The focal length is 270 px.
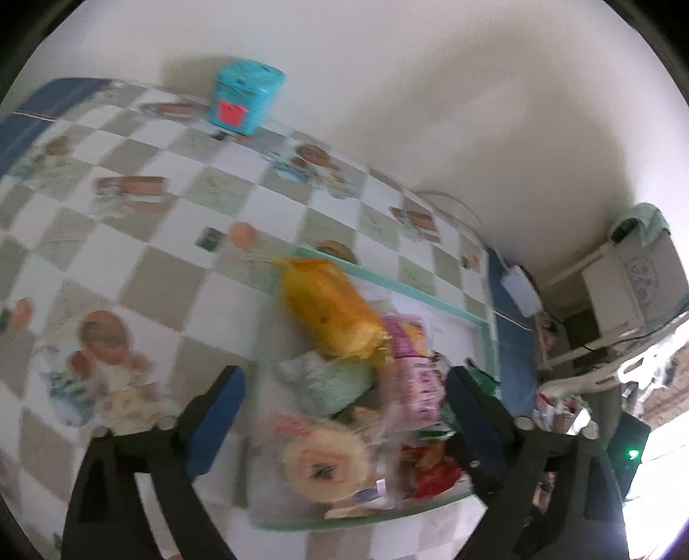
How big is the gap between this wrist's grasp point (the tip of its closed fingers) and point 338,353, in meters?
0.057

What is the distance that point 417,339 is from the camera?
0.213 meters

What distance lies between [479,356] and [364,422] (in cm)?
23.4

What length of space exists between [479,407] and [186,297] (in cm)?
21.3

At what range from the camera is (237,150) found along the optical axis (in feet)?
0.916

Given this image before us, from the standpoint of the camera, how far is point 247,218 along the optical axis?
24.9 cm

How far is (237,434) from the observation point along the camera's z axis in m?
0.169

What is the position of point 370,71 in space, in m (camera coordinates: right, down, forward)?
(0.037, -0.307, 0.264)

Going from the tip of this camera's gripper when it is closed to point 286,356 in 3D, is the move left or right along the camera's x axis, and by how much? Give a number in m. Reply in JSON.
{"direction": "left", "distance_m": 0.047}

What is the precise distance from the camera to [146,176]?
204mm

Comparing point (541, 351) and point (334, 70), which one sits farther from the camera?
point (541, 351)

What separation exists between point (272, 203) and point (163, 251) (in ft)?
0.426

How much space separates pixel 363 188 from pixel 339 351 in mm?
268

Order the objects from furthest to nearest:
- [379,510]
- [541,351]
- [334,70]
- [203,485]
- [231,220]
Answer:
[541,351]
[334,70]
[231,220]
[379,510]
[203,485]

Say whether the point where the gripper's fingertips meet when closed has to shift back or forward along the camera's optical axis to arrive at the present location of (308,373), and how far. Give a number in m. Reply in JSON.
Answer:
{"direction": "forward", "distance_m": 0.059}

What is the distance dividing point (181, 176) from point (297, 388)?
0.248m

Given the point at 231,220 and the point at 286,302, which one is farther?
the point at 231,220

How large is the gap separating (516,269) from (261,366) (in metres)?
0.519

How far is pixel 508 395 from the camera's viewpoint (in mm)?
356

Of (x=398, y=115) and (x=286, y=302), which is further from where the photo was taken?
(x=398, y=115)

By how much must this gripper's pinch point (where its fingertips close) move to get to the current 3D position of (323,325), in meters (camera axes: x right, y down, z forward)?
(-0.014, -0.014, 0.055)

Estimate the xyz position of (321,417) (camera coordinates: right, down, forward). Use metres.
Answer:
(-0.016, 0.092, 0.186)

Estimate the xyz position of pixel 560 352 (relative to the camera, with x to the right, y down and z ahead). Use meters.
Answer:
(0.674, 0.174, 0.602)

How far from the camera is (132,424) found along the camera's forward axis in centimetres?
13.0

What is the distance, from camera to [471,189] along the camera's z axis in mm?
408

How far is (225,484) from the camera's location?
14.7 cm

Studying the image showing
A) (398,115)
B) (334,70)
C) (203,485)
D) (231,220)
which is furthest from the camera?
(398,115)
